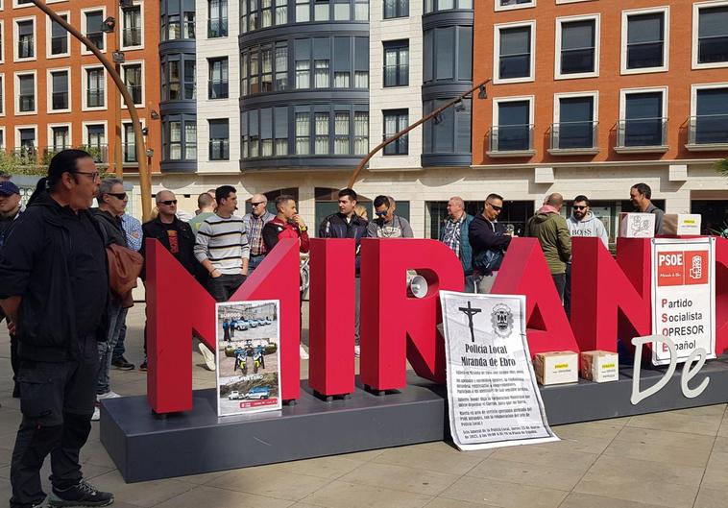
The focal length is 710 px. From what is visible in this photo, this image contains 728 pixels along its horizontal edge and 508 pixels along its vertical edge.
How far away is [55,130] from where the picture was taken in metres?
40.7

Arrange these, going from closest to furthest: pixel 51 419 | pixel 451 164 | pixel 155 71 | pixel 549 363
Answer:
pixel 51 419
pixel 549 363
pixel 451 164
pixel 155 71

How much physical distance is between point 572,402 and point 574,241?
4.36ft

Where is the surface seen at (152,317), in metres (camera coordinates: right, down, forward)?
(-1.33, 0.40, 4.46)

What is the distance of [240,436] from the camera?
174 inches

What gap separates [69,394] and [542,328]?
3508 mm

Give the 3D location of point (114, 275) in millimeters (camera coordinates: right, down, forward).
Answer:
(-1363, 116, 3879)

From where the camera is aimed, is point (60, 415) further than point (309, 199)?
No

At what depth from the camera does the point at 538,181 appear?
30.1 metres

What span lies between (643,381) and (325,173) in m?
29.1

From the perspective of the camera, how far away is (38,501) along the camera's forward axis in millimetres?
3568

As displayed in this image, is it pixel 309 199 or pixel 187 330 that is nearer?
pixel 187 330

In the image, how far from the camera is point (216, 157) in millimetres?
36750

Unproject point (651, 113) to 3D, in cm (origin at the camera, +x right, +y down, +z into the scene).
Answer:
(1170, -570, 2884)

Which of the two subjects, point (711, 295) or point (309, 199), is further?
point (309, 199)

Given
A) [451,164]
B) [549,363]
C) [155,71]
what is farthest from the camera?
[155,71]

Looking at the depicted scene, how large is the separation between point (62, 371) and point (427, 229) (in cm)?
2894

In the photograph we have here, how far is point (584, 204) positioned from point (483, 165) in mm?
22816

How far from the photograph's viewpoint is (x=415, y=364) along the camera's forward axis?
5.38m

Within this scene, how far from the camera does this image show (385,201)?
8.05 meters

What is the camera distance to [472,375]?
5070 millimetres

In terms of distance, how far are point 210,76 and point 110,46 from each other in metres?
6.12

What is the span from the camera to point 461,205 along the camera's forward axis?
25.8 ft
